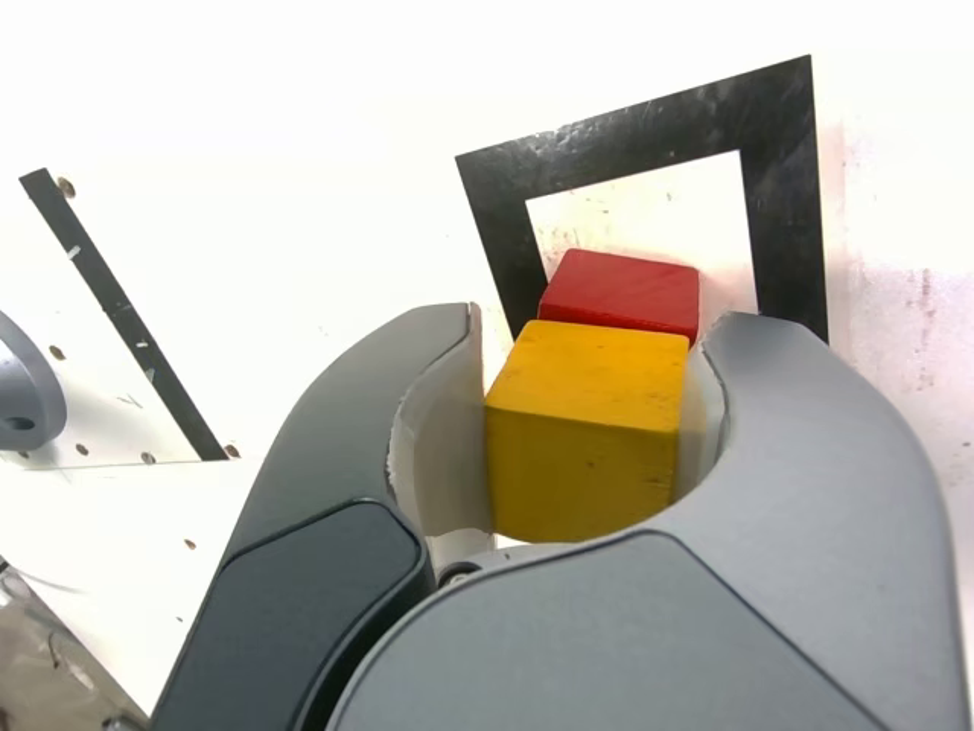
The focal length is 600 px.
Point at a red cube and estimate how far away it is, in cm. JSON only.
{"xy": [624, 294], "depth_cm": 15.8}
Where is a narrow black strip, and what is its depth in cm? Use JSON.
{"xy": [124, 305], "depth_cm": 26.6}
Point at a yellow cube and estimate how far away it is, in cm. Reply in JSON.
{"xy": [586, 434], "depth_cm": 11.4}
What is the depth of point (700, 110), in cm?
15.6
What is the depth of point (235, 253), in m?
0.23
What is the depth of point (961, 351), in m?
0.17
